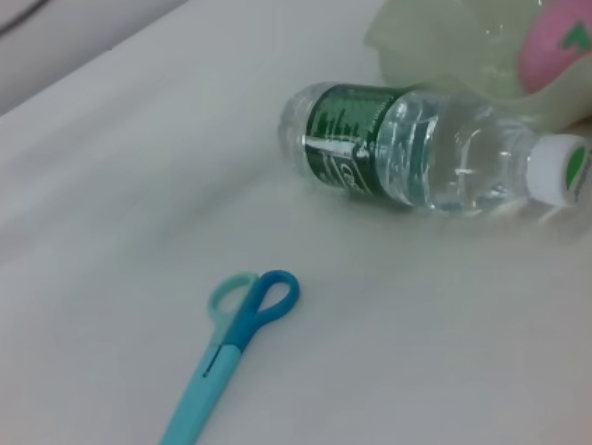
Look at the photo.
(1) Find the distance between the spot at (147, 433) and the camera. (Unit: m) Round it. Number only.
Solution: 0.40
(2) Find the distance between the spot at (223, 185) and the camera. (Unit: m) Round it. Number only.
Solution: 0.56
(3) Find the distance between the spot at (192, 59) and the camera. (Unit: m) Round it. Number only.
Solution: 0.77
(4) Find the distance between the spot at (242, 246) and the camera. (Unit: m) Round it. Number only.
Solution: 0.50
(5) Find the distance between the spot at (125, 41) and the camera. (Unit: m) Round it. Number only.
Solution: 0.89
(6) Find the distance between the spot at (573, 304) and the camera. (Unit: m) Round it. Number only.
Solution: 0.36
